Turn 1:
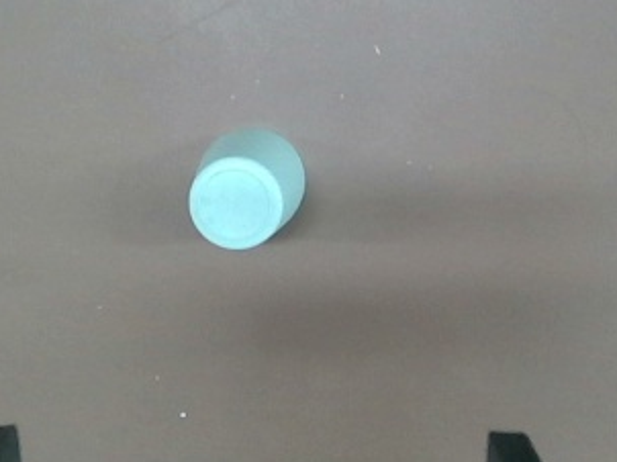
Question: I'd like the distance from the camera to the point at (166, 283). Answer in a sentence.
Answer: I'd say 57.3 cm.

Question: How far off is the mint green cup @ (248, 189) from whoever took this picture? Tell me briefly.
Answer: Looks like 46.8 cm.

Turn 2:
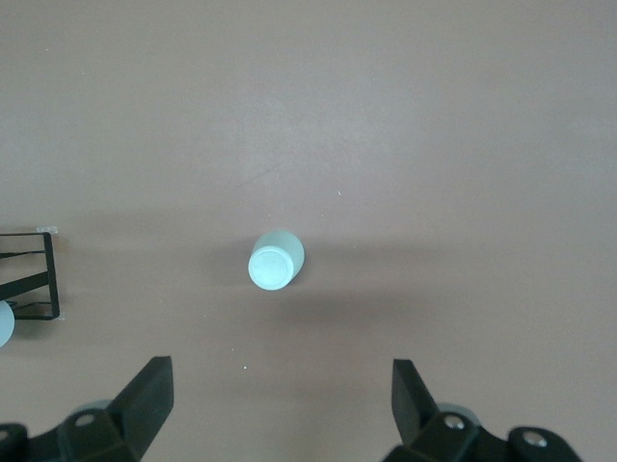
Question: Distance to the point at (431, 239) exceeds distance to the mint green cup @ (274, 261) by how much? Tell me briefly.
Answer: by 7.5 cm

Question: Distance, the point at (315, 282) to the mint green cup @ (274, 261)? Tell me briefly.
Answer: ~10.9 cm

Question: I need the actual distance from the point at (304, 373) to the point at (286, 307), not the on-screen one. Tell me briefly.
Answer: Around 10.7 cm, point to point.

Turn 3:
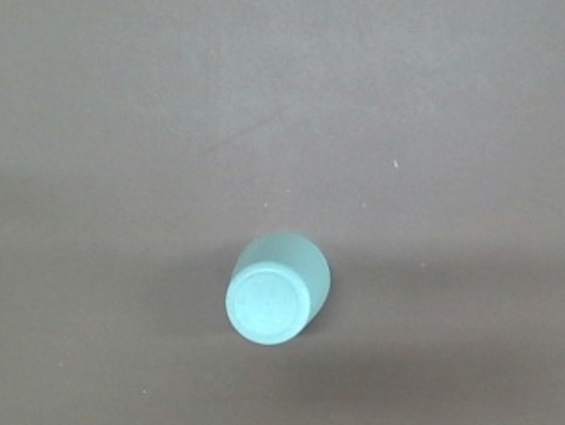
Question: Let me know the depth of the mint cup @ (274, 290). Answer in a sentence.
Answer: I'd estimate 45.4 cm.

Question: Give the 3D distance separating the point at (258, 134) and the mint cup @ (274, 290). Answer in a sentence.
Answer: That's roughly 13.4 cm.

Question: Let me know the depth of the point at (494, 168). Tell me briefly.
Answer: Approximately 51.0 cm.

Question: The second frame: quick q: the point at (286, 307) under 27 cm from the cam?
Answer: Nope.

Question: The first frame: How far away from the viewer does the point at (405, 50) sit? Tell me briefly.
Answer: Close to 52.7 cm.

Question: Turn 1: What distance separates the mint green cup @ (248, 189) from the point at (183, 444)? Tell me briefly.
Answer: approx 23.4 cm

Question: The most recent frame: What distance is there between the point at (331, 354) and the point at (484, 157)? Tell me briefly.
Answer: About 19.4 cm, straight-line.

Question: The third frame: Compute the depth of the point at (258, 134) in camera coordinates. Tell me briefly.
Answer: Roughly 52.9 cm.

